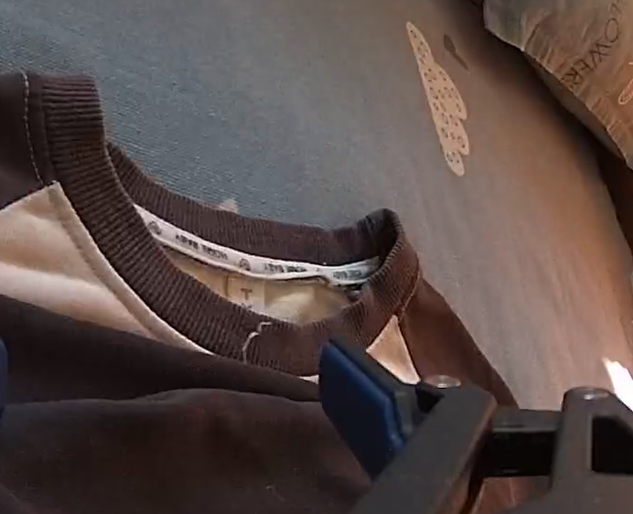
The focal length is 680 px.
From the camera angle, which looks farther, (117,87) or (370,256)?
(370,256)

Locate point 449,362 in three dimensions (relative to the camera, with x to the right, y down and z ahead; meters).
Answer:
(0.068, 0.053, 0.338)

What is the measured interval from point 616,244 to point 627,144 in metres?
0.133

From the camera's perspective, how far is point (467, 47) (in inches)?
24.78

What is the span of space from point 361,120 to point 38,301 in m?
0.242

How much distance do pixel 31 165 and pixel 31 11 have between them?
0.068 metres

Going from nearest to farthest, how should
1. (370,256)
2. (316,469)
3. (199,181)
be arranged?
(316,469)
(199,181)
(370,256)

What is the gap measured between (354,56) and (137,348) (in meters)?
0.274

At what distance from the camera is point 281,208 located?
28.5 centimetres

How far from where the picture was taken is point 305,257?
0.280 metres

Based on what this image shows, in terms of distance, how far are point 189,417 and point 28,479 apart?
0.051 meters

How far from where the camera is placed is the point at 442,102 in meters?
0.497

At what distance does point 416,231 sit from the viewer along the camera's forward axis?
377mm

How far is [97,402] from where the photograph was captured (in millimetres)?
165

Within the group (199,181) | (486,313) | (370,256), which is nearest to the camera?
(199,181)

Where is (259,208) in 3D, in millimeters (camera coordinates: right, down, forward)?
(-23, -20, 274)

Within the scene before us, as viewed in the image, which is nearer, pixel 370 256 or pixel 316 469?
pixel 316 469

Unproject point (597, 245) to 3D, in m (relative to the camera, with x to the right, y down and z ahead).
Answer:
(0.327, -0.006, 0.742)

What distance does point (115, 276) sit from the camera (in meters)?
0.200

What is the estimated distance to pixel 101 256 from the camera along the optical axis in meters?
0.198

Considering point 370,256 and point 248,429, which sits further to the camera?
point 370,256

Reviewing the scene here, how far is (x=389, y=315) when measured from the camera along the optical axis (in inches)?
11.78

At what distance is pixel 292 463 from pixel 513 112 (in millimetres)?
532
